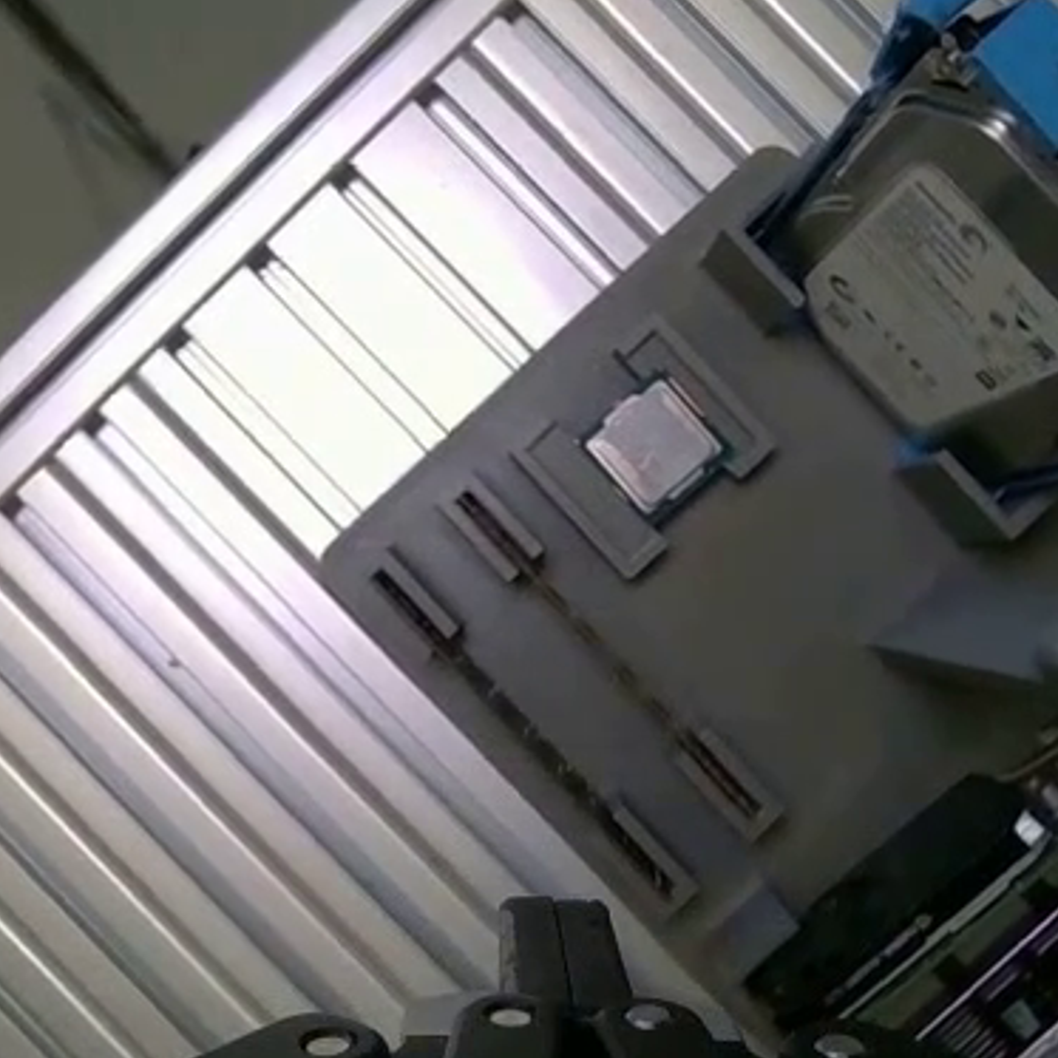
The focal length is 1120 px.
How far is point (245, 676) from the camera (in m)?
0.378
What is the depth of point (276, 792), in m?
0.378
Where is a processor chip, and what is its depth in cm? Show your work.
Position in the image: (653, 441)
Edges: (619, 404), (692, 487)
Span in pixels = √((692 - 619)² + (487 - 404)²) = 111 px
True span ≈ 3.5 cm
Depth = focal length × true span / span in pixels = 1120 × 3.5 / 111 = 35.3 cm
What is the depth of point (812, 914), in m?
0.338
